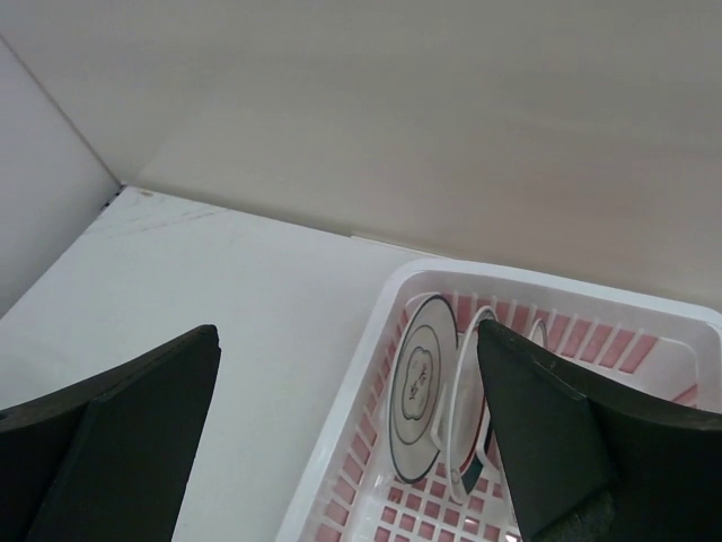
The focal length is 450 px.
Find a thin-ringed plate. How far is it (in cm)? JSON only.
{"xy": [430, 341], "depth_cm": 45.9}
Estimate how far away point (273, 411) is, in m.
0.55
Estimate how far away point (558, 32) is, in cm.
35.8
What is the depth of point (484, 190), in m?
0.53
